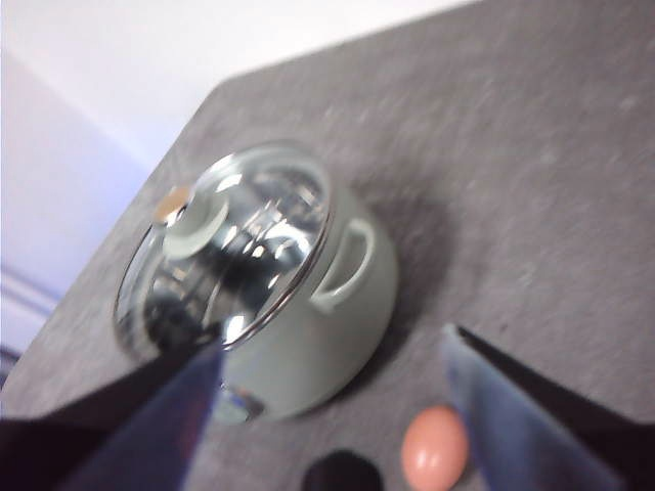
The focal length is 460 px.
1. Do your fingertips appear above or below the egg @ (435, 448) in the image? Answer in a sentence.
The fingertips appear above the egg @ (435, 448) in the image.
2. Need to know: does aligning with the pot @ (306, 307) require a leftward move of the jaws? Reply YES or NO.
YES
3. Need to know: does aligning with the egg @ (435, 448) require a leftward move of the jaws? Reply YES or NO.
NO
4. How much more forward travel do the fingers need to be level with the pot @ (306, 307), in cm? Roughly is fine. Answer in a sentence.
The forward distance from the fingertips along the approach axis to the pot @ (306, 307) is 18 cm.
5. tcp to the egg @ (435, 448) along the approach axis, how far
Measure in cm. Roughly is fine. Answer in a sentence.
Looking down the gripper's axis, the fingertips are behind the egg @ (435, 448) by 13 cm.
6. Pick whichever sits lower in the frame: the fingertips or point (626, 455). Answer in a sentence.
Point (626, 455) is lower in the frame.
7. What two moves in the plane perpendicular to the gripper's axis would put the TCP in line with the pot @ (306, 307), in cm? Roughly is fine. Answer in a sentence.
The sideways and vertical offset from the gripper's axis to the pot @ (306, 307) is 2 cm to the left and 9 cm down.
